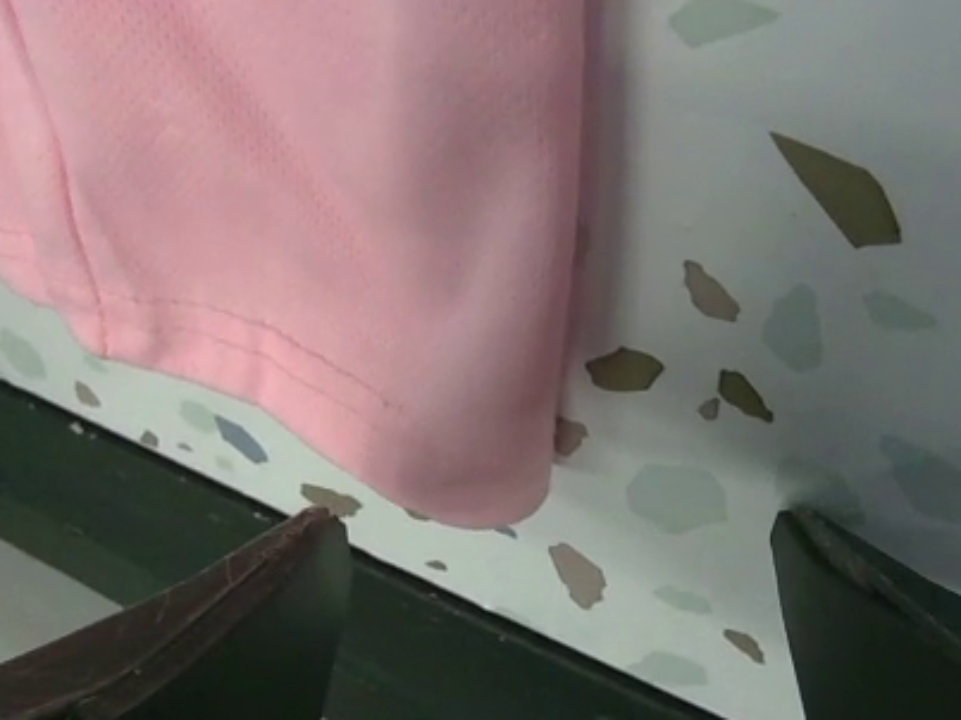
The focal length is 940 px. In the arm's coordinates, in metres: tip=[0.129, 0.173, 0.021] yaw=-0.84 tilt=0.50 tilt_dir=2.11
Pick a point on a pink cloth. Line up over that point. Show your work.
Pink cloth: pixel (232, 82)
Spot straight below the gripper: (605, 452)
Error right in the picture ~ -0.056 m
Error up in the picture ~ 0.057 m
Picture right, in the arm's axes = (cos(yaw), sin(yaw)) = (cos(-0.84), sin(-0.84)) = (0.667, -0.745)
Picture up, in the arm's axes = (-sin(yaw), cos(yaw)) = (0.745, 0.667)
Move = error right * picture right + error up * picture up = -0.056 * (0.667, -0.745) + 0.057 * (0.745, 0.667) = (0.005, 0.080) m
Goal = tip + move = (0.129, 0.173) + (0.005, 0.080) = (0.134, 0.253) m
Distance to move = sqrt(0.005**2 + 0.080**2) = 0.080 m
Already lined up (within 0.02 m)? 0.080 >= 0.02, so no
